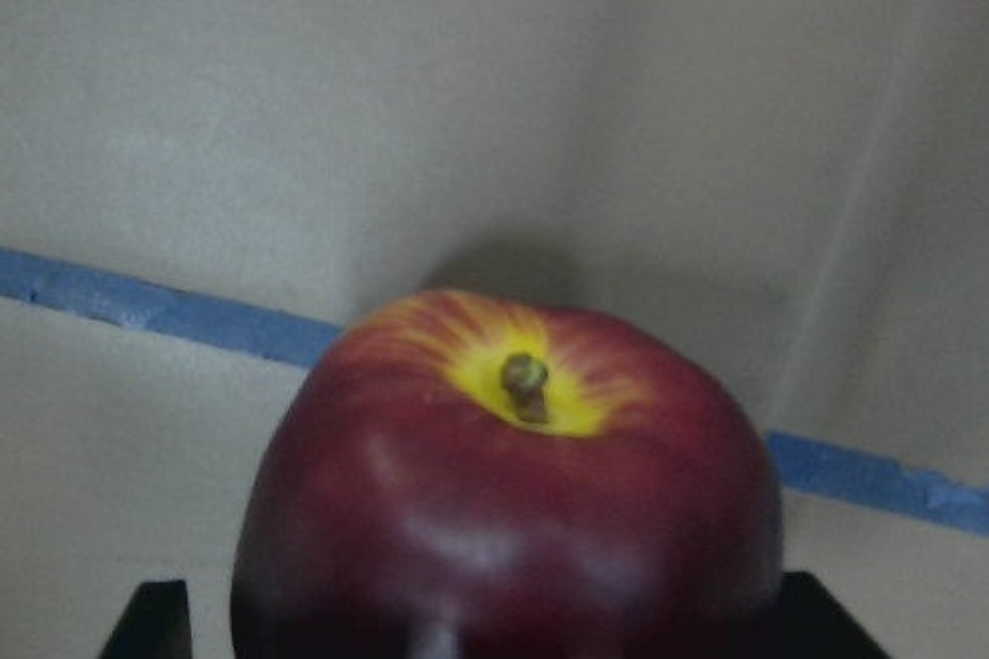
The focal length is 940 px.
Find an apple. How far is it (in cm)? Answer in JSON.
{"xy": [508, 537], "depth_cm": 11.3}
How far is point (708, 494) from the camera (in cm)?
12.2
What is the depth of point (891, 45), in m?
0.140
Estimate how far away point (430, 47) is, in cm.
15.0
